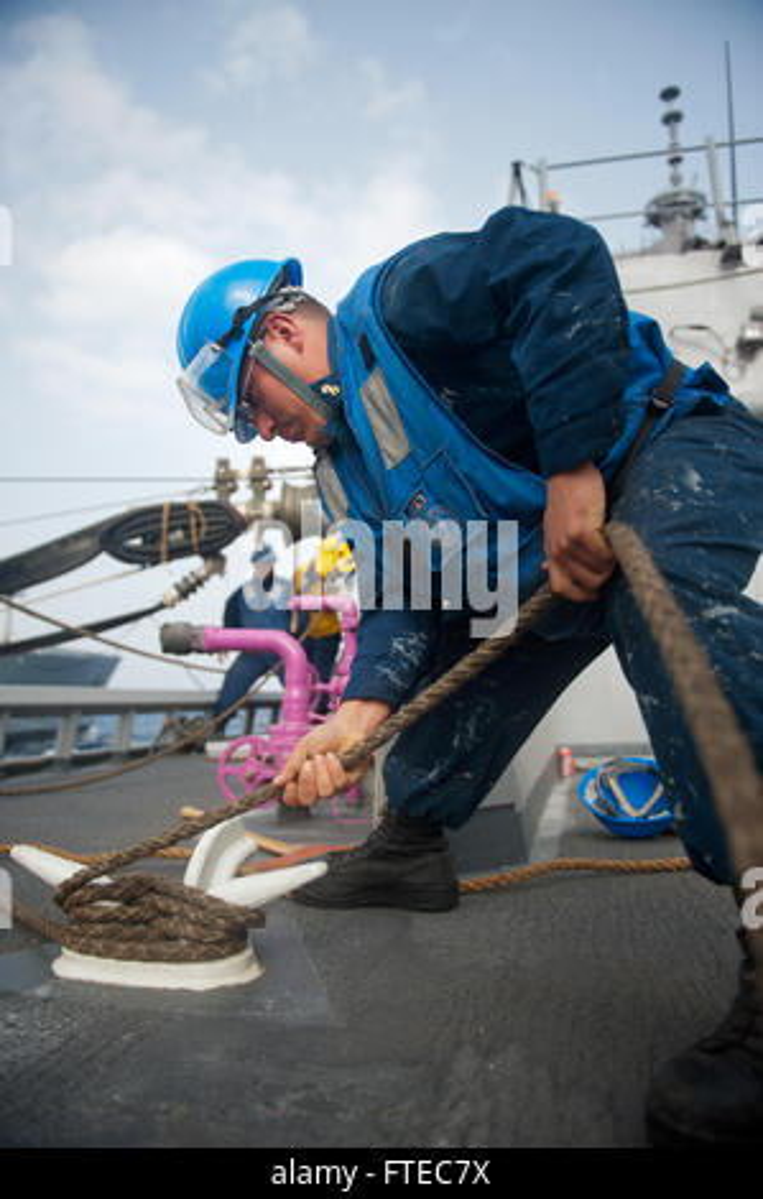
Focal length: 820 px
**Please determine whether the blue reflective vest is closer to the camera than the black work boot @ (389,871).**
yes

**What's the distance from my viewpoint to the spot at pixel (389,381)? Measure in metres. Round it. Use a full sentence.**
The spot at pixel (389,381) appears at a camera distance of 1.14 m.

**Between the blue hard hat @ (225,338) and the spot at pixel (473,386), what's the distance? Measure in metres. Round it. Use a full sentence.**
The estimated distance from the spot at pixel (473,386) to the blue hard hat @ (225,338) is 0.52 m.

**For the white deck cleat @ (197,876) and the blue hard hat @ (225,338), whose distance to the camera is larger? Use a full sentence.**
Of the white deck cleat @ (197,876) and the blue hard hat @ (225,338), the camera is farther from the blue hard hat.

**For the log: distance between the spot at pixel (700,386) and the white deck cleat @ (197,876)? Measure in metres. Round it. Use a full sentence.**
distance from the spot at pixel (700,386) to the white deck cleat @ (197,876) is roughly 0.98 m

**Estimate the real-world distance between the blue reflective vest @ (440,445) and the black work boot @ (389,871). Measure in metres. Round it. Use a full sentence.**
The blue reflective vest @ (440,445) and the black work boot @ (389,871) sit about 0.74 m from each other.

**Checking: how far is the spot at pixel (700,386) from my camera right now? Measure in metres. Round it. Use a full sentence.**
The depth of the spot at pixel (700,386) is 1.10 m.

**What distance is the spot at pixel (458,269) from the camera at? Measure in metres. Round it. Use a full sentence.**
The range from the camera to the spot at pixel (458,269) is 1.04 m.

